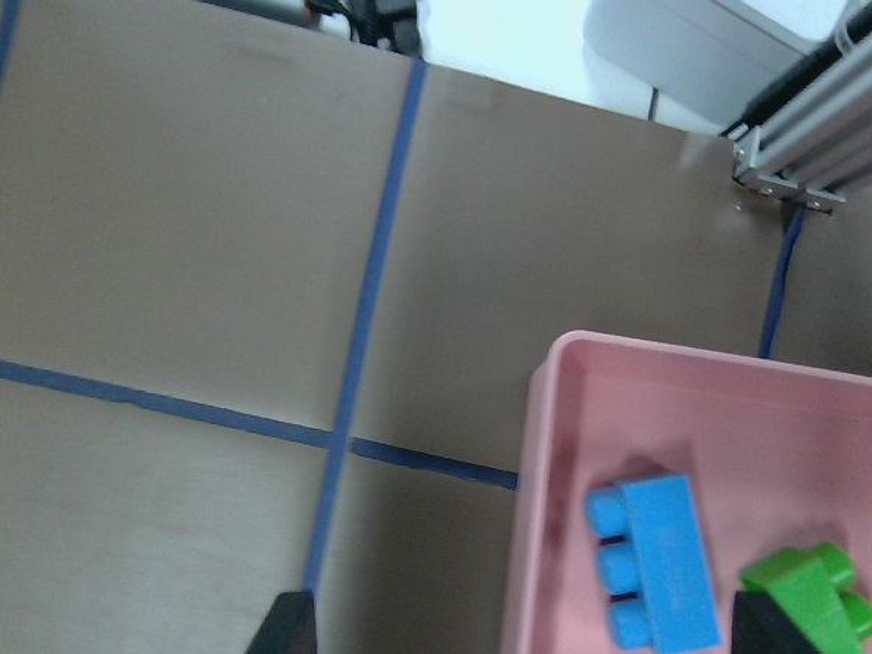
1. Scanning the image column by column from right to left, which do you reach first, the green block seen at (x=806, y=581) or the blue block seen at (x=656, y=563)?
the green block
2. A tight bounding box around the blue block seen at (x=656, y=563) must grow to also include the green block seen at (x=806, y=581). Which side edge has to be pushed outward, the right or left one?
right
